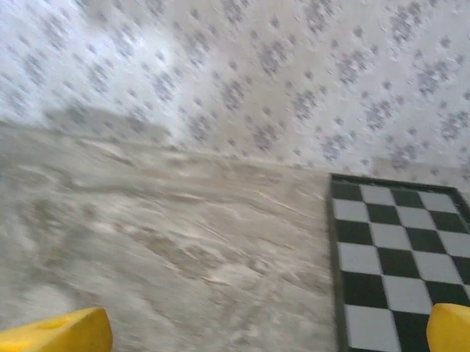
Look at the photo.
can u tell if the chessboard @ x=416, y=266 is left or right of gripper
right

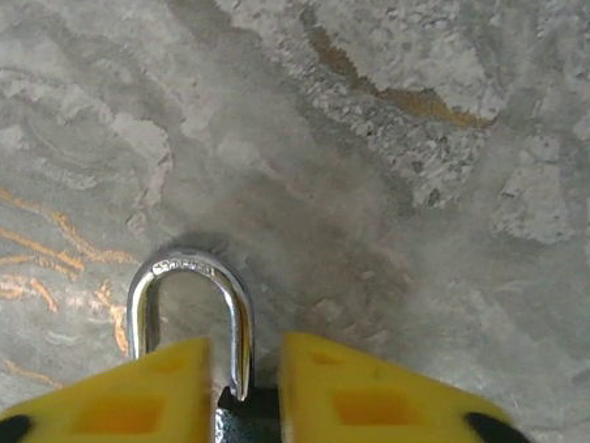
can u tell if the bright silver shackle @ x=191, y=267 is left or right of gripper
left

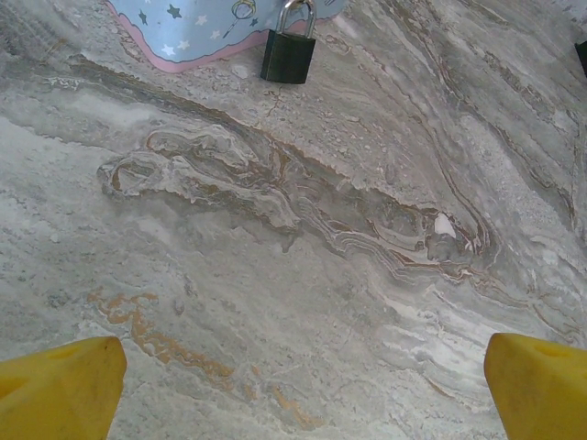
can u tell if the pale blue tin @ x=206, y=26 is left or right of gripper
left

